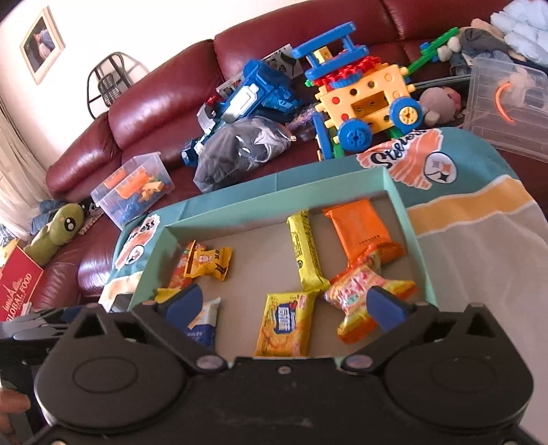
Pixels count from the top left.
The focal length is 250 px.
1. Given the yellow biscuit packet @ 284,323 and the point at 87,120, return the one farther from the camera.
The point at 87,120.
2. distance camera the point at 472,91
I need it in centimeters. A rough figure will do.
49 cm.
3. Is the point at 199,149 less than 30 cm from the camera?
No.
4. which is nearer, the point at 244,131 or the point at 162,103
The point at 244,131.
